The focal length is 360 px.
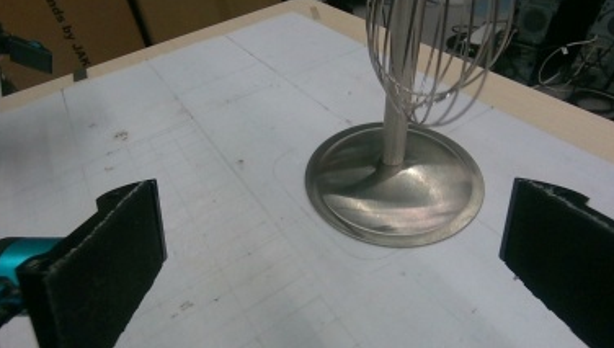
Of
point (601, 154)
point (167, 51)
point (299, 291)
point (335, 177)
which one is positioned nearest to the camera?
point (299, 291)

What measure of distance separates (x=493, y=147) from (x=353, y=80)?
6.66 inches

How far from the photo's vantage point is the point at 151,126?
395 millimetres

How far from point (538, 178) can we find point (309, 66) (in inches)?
11.09

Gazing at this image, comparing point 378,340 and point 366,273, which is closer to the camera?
point 378,340

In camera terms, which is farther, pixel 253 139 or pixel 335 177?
pixel 253 139

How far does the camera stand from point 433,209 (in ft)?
0.903

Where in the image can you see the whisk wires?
[438, 48]

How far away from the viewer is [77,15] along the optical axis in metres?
1.538

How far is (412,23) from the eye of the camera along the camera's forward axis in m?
0.232

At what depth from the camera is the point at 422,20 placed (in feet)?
0.765

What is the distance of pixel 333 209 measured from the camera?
28.0 centimetres

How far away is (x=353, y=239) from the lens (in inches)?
10.43

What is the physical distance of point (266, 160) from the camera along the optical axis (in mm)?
332

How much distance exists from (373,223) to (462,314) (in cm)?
8.4

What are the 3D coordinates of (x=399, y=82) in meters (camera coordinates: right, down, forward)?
(0.066, -0.065, 0.257)

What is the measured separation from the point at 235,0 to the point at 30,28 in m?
0.932

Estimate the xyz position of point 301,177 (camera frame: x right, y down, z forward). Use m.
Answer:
(-0.005, 0.003, 0.313)
